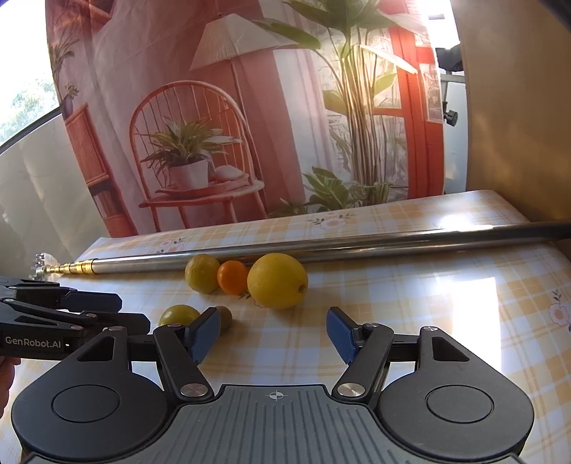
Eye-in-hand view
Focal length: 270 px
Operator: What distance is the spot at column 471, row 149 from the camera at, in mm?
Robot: Its depth is about 484 millimetres.
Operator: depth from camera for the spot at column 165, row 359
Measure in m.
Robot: Depth: 0.067 metres.
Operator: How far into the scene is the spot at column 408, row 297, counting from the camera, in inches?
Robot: Its depth is about 10.7 inches.
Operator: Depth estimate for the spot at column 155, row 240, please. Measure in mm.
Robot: Close to 549 millimetres.
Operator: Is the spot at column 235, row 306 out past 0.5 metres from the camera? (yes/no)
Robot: no
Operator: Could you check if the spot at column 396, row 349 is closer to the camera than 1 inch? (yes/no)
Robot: no
